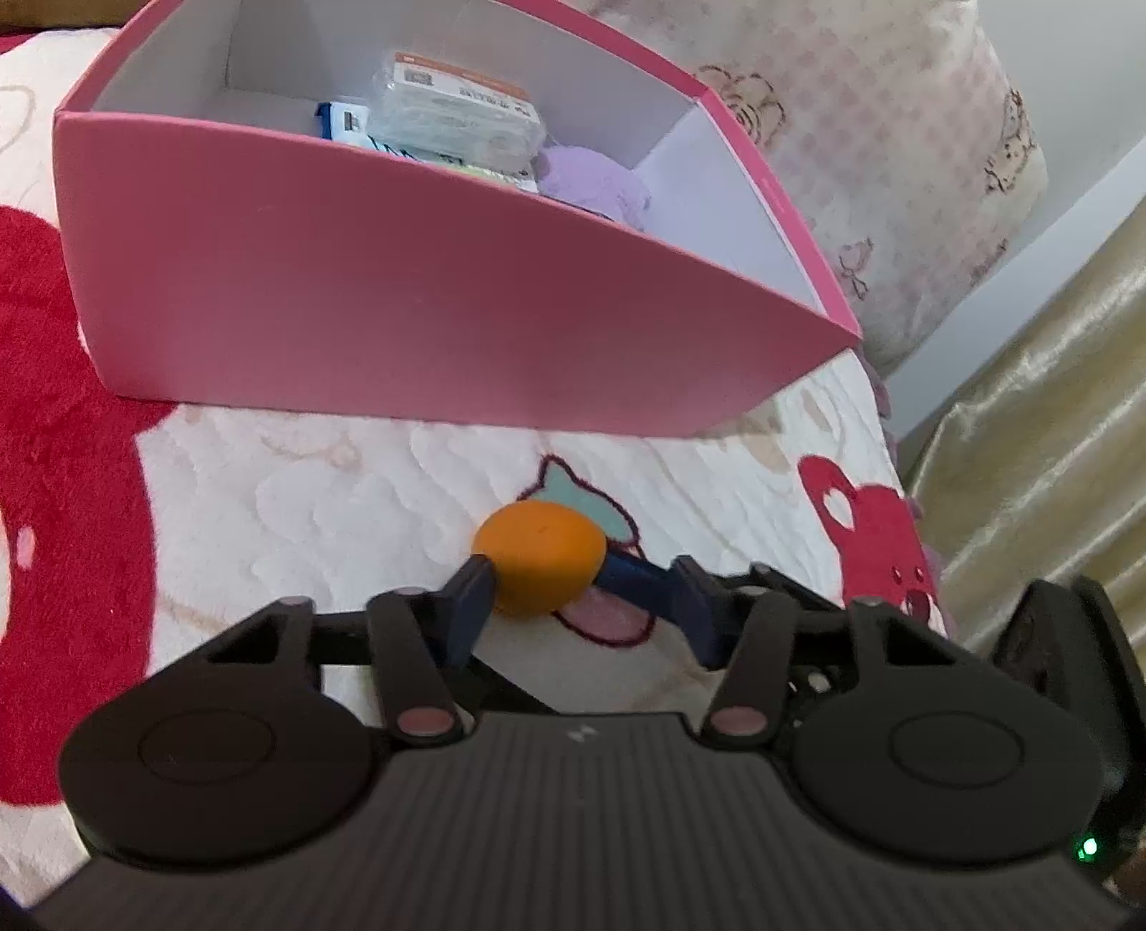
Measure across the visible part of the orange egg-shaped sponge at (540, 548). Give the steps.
Physical size ≈ 3.7 cm
Opposite edges: (519, 501), (566, 604)
Size in the image = sqrt((566 - 519)^2 + (604 - 501)^2) = 113 px
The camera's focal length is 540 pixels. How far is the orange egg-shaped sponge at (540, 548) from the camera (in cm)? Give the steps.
Distance = focal length * physical size / size in the image = 540 * 3.7 / 113 = 17.7 cm
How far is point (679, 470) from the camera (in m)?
0.26
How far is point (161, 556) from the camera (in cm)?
11.8
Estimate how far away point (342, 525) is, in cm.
15.9
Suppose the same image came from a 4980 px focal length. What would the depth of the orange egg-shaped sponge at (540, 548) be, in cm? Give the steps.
Distance = focal length * physical size / size in the image = 4980 * 3.7 / 113 = 163.1 cm
